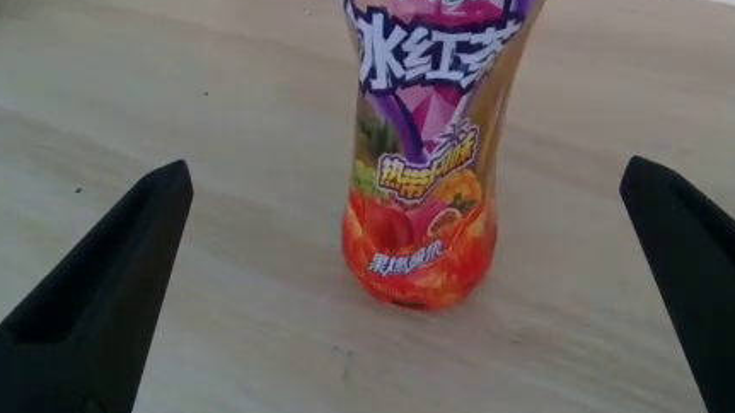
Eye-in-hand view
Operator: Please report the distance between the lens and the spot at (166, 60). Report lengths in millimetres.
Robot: Its depth is about 387 mm.
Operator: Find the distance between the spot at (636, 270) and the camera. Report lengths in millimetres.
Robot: Roughly 248 mm from the viewpoint.
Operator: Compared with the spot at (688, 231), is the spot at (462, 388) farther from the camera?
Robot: Yes.
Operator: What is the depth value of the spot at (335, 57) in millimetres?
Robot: Around 390 mm.
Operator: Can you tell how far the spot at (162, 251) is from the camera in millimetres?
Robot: Around 105 mm.
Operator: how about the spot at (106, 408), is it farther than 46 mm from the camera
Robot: Yes.
